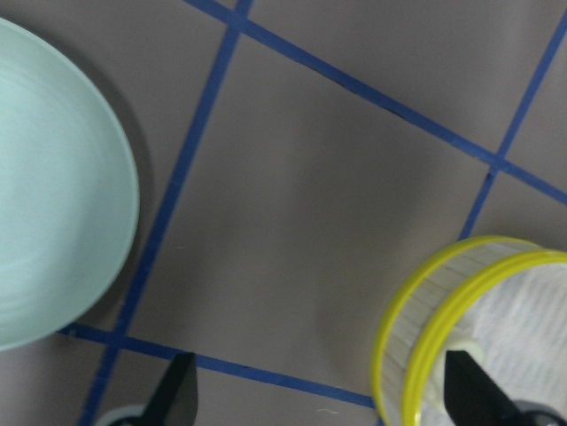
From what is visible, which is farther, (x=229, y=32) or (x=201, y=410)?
(x=201, y=410)

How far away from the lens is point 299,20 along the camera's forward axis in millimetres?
288

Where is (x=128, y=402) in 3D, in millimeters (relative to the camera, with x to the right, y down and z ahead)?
(-119, 143, 307)

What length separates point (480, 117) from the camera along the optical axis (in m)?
0.342

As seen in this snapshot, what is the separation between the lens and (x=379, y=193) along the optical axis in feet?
1.083

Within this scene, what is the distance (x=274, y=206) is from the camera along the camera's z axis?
1.014ft

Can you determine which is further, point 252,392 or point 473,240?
point 473,240

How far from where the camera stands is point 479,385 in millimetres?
120

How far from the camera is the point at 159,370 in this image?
308 millimetres

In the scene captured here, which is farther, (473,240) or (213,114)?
(473,240)

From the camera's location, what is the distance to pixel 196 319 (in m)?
0.309

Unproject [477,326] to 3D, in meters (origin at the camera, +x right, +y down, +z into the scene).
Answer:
(0.155, 0.093, 0.334)

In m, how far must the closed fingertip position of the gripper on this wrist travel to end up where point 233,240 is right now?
0.158

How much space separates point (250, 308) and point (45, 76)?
0.208m

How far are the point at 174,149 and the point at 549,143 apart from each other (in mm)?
324

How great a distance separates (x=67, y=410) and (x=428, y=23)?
1.293ft

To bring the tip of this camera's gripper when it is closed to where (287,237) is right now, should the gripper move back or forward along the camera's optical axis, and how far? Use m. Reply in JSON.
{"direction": "forward", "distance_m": 0.156}

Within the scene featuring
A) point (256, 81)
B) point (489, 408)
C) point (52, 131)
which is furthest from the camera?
point (256, 81)

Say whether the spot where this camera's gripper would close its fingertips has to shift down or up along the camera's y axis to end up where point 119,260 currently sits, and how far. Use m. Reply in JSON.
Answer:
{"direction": "up", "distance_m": 0.028}

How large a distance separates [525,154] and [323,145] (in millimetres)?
190

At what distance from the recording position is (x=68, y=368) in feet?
0.954

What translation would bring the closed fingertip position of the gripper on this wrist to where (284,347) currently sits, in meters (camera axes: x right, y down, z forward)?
(-0.014, 0.051, 0.172)

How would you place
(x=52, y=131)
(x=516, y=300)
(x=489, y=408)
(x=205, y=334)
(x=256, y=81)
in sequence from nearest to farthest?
(x=489, y=408)
(x=52, y=131)
(x=256, y=81)
(x=205, y=334)
(x=516, y=300)

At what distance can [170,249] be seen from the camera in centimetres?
29.4

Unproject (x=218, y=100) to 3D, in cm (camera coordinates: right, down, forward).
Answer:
(-4.8, -7.7, 28.4)

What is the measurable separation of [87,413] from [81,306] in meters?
0.095

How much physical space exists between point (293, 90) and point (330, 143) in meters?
0.048
